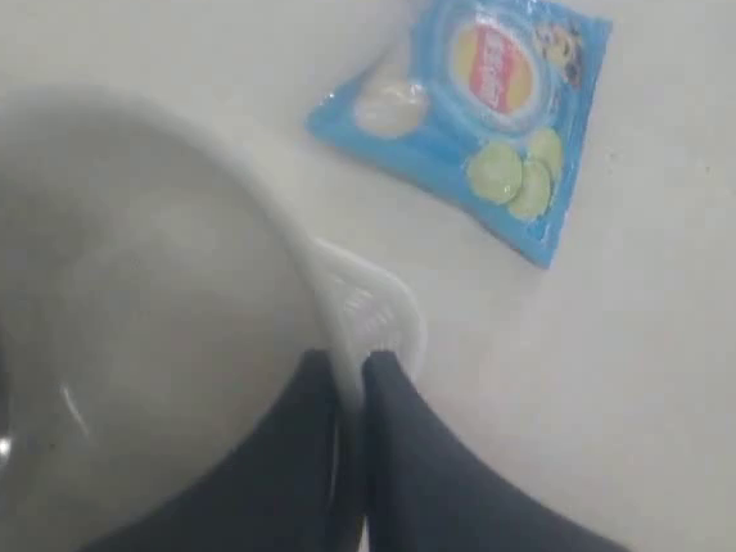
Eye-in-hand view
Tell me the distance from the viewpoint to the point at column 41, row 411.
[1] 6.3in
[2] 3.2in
1
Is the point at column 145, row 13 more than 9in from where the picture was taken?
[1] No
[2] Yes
2
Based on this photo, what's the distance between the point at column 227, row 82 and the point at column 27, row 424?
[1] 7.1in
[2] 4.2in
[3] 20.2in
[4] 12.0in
1
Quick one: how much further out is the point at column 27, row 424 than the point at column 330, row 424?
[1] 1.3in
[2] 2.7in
2
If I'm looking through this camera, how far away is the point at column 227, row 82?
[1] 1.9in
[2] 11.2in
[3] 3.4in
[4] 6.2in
2
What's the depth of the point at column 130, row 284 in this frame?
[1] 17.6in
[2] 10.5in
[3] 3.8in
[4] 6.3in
4
